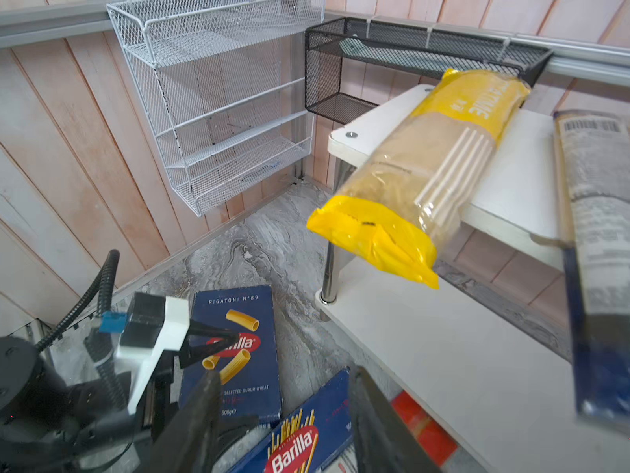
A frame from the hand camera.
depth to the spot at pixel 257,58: 0.57 m
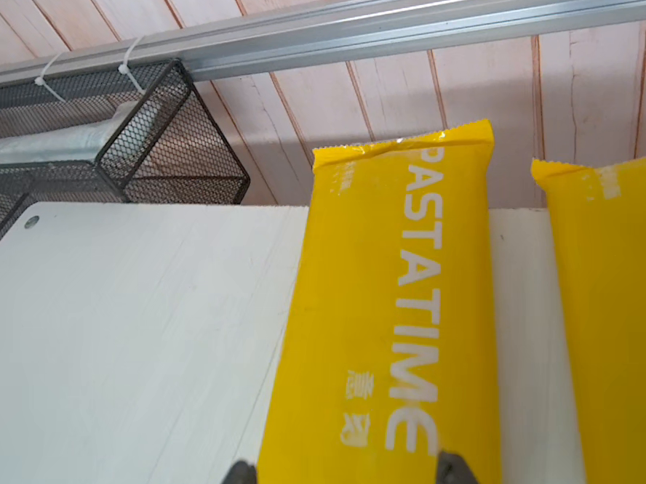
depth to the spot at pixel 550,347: 0.18 m
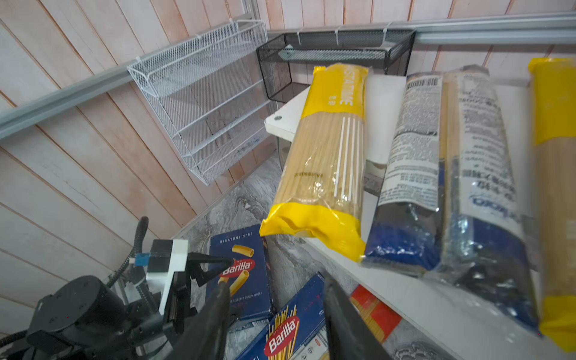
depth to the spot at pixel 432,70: 0.42 m
